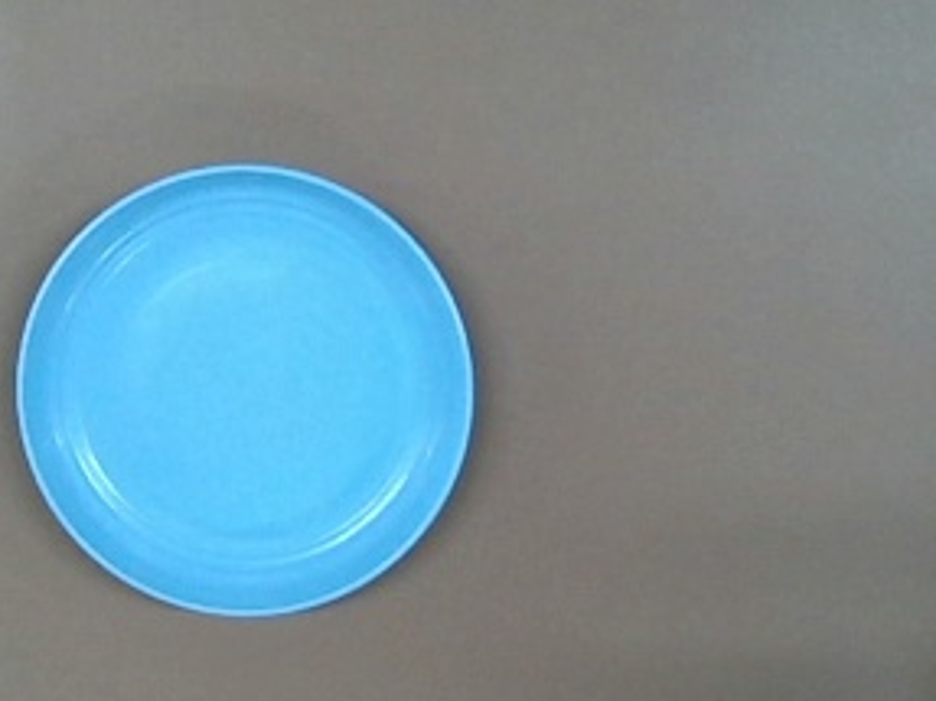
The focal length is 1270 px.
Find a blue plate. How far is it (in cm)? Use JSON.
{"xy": [249, 386], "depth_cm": 57.0}
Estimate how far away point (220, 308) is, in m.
0.565
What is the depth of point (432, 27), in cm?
55.2
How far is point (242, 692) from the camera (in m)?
0.599
